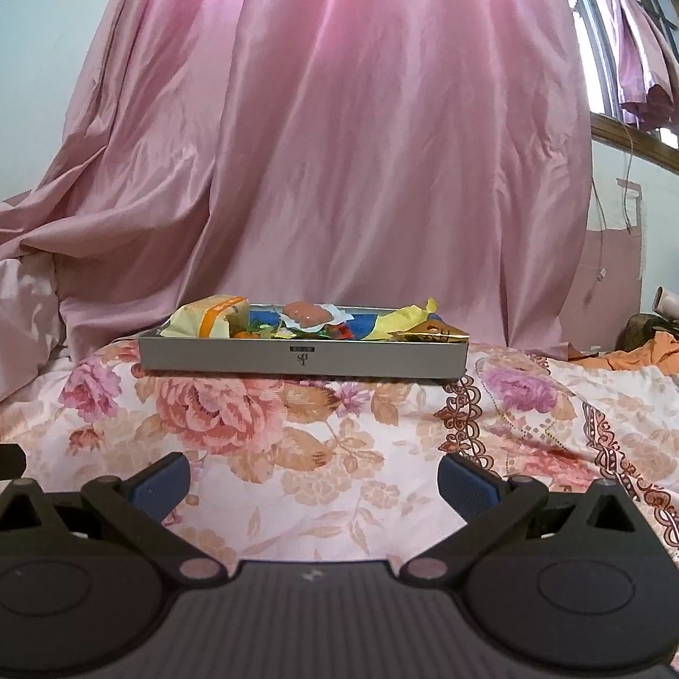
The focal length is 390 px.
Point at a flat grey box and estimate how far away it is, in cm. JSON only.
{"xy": [303, 358], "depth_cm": 37.6}
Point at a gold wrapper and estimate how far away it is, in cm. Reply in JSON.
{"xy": [431, 329], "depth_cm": 36.5}
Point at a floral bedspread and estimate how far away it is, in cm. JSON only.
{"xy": [311, 418], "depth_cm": 38.9}
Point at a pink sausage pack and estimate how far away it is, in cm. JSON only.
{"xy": [306, 314], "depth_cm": 39.4}
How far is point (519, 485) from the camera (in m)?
0.08
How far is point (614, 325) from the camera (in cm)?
75.1
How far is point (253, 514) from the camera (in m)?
0.28
